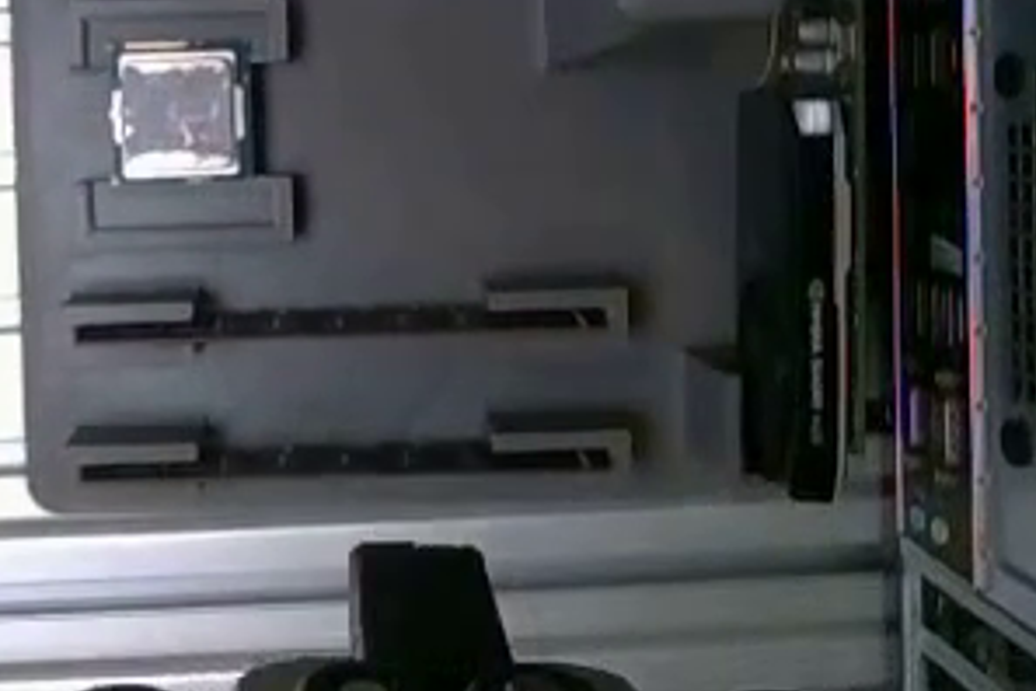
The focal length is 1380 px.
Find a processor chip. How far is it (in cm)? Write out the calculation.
Location: (176, 95)
Opposite edges: (113, 113), (245, 113)
Span in pixels = 245 − 113 = 132 px
Real span ≈ 3.4 cm
Depth = focal length × real span / span in pixels = 1380 × 3.4 / 132 = 35.5 cm
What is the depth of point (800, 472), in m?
0.303
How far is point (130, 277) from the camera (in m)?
0.365
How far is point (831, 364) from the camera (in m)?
0.297
